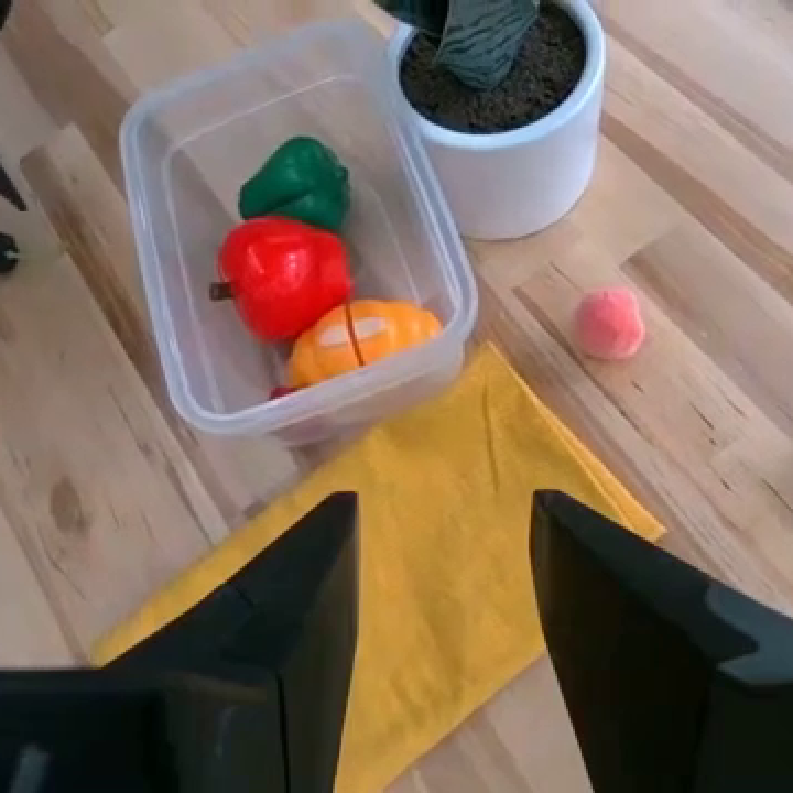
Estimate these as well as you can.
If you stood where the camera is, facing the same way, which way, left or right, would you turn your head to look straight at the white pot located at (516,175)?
right
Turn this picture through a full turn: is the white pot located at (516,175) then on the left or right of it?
right
